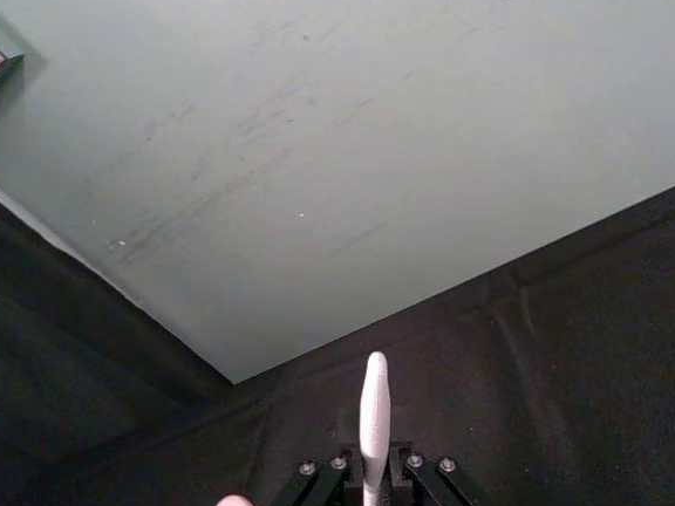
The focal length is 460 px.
the point at (404, 474) or the point at (331, 336) nearer camera	point at (404, 474)
farther from camera (the point at (553, 409) vs the point at (182, 161))	point at (182, 161)
range to the point at (332, 363) (cm)	47.5
the point at (491, 378) z-depth (cm)	34.7
distance from camera to the point at (434, 217) (cm)	75.6
the point at (182, 161) → the point at (332, 363) length (cm)	45.2
